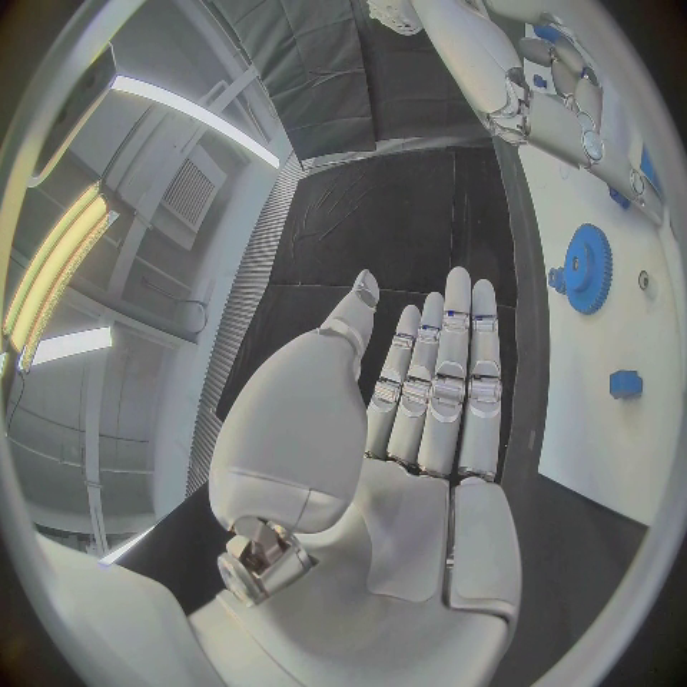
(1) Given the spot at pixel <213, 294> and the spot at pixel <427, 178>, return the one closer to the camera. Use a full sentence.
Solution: Between the spot at pixel <213, 294> and the spot at pixel <427, 178>, the one that comes first in depth is the spot at pixel <427, 178>.
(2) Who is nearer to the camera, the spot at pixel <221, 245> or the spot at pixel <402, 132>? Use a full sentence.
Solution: In the comparison between the spot at pixel <221, 245> and the spot at pixel <402, 132>, the closer to the camera is the spot at pixel <402, 132>.
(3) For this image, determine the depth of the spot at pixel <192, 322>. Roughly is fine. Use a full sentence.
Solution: From the viewpoint of this photo, the spot at pixel <192, 322> is 1.5 m away.
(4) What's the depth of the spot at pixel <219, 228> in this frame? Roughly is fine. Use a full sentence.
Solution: Looking through the camera, the spot at pixel <219, 228> is about 1.7 m away.
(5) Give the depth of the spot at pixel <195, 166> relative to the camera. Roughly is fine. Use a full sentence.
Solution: The camera is separated from the spot at pixel <195, 166> by 1.3 m.
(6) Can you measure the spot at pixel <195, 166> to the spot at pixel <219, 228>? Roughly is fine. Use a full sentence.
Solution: The distance of the spot at pixel <195, 166> from the spot at pixel <219, 228> is about 0.6 m.
